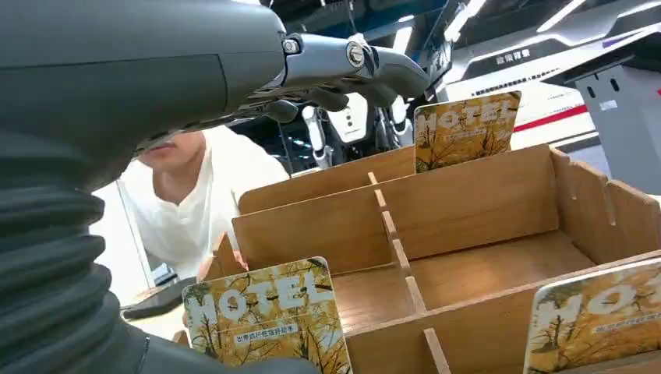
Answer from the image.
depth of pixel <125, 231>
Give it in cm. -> ~57 centimeters
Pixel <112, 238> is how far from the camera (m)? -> ~0.55 meters
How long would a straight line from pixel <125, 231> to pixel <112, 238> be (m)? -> ~0.03 meters
